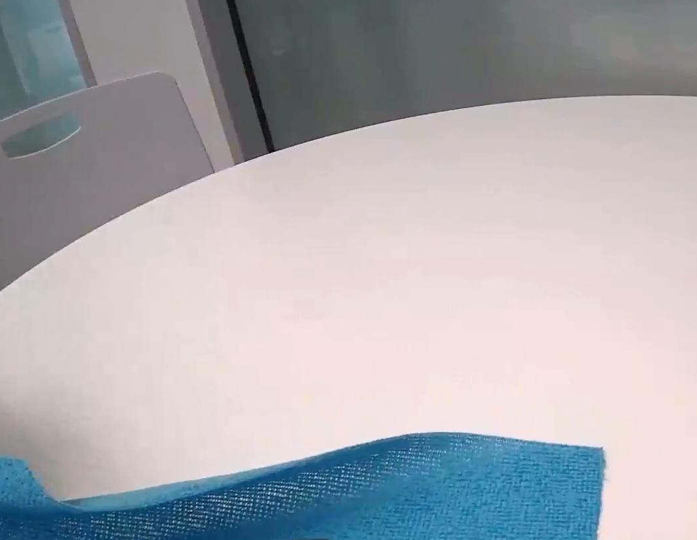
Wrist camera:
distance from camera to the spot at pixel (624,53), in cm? Looks like 81.5 cm.
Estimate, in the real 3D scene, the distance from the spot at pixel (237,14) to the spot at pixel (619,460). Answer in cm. Straight line: 121.4 cm.
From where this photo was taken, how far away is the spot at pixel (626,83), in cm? It's 83.2 cm away.
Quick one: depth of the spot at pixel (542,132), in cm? Looks like 64.2 cm.
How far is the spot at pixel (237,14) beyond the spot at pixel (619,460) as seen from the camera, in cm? The spot at pixel (237,14) sits 103.6 cm further back.
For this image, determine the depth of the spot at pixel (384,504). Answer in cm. I'd estimate 25.5 cm.
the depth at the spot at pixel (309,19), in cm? Estimated at 117.2 cm.
